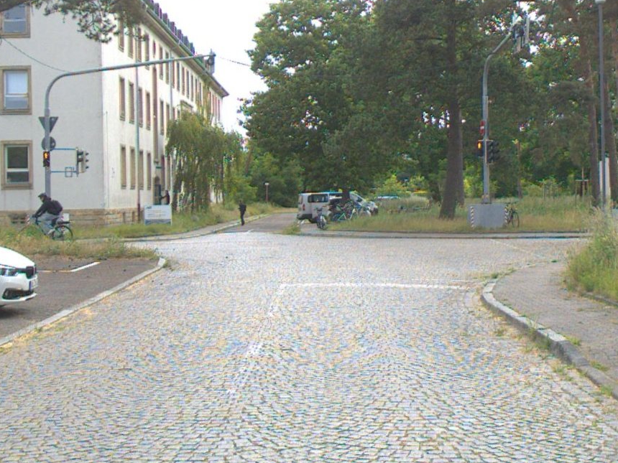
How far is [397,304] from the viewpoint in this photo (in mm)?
16747

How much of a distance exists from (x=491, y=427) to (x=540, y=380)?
7.66 feet

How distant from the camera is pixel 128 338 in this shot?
525 inches

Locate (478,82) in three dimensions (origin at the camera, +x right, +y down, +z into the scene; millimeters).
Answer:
(7095, -5911, 48065)

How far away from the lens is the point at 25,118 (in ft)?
187

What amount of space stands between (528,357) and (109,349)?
4352 mm

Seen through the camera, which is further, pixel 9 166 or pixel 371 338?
pixel 9 166

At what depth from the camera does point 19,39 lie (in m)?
56.8

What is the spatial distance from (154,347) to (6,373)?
1.76 meters

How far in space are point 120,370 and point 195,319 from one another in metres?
4.25

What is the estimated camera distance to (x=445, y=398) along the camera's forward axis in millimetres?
8825

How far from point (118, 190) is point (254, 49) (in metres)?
11.5

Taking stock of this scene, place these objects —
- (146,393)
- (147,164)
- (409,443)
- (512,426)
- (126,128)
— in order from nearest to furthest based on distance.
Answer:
1. (409,443)
2. (512,426)
3. (146,393)
4. (126,128)
5. (147,164)

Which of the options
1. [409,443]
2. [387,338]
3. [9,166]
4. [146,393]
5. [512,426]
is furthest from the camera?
[9,166]

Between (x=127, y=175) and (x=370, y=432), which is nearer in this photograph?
(x=370, y=432)

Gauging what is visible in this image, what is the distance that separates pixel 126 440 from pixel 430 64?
1734 inches

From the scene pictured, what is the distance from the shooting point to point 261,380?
9.84 meters

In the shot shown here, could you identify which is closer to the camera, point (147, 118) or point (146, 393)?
point (146, 393)

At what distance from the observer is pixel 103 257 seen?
93.9ft

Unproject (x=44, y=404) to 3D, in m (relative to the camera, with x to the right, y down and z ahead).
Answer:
(-2.02, 1.26, 9.07)

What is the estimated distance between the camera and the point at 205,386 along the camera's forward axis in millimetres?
9613

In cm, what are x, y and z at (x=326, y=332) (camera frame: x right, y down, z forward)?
(20, 110, 1324)

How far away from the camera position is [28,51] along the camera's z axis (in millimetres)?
56768
